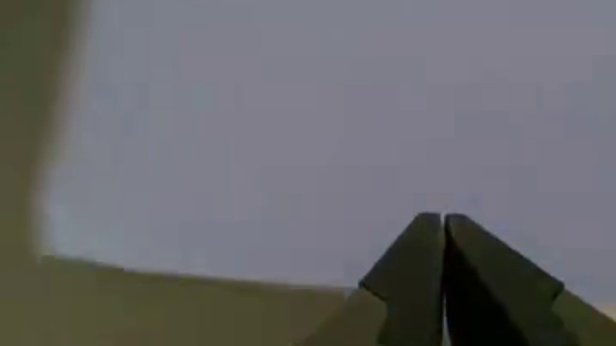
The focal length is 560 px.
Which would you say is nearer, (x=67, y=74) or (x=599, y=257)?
(x=599, y=257)

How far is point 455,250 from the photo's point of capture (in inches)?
3.33

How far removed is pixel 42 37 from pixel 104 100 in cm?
3.1

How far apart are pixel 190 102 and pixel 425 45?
0.233 ft

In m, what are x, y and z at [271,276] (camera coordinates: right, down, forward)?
(-0.009, 0.028, 0.157)

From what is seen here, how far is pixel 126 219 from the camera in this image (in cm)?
17.0

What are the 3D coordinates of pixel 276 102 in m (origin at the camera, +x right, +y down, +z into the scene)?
(-0.009, -0.021, 0.165)

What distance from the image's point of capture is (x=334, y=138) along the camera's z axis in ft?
0.522

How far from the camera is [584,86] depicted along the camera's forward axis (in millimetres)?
144

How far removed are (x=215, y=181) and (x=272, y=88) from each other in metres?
0.031

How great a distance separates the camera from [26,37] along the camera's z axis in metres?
0.188

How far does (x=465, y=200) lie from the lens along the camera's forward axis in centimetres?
14.8

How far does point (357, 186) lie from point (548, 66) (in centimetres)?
6.3

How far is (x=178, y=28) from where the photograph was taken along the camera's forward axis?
17.6 centimetres

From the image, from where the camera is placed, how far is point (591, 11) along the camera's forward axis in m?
0.147

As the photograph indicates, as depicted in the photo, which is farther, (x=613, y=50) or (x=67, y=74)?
(x=67, y=74)

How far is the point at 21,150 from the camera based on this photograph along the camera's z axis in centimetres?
18.1

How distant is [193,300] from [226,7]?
86 millimetres

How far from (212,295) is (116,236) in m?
0.033

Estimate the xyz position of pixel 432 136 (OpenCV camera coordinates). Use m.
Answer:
(0.035, -0.010, 0.152)
